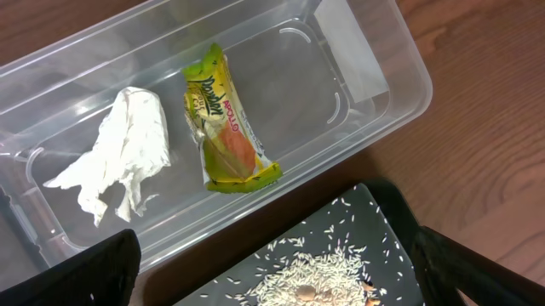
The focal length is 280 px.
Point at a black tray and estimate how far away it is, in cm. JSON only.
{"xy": [375, 229], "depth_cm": 27.0}
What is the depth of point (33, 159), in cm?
24.2
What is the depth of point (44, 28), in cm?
24.4
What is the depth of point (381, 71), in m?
0.199
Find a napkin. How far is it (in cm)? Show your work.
Position in the image: (119, 157)
Endpoints: (84, 210), (163, 113)
Apparent size = sqrt((163 - 84)**2 + (210 - 113)**2) = 125 px
Physical size ~ 10.3 cm
Distance = focal length * physical size / apparent size = 280 * 10.3 / 125 = 23.1 cm
